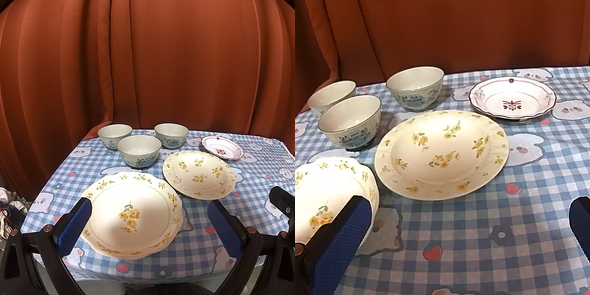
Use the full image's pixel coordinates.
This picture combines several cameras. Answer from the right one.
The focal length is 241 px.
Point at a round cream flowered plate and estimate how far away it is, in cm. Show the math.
Position in the image: (440, 153)
Opposite edges: (374, 159), (508, 151)
Size in pixels = √((508 − 374)² + (159 − 151)²) = 134 px
True size ≈ 20.0 cm
Distance = focal length × true size ÷ size in pixels = 241 × 20.0 ÷ 134 = 36.0 cm
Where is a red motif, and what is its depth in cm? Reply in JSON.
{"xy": [512, 98], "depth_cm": 51.6}
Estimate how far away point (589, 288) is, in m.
0.20
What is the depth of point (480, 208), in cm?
30.3
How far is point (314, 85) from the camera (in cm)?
66.7
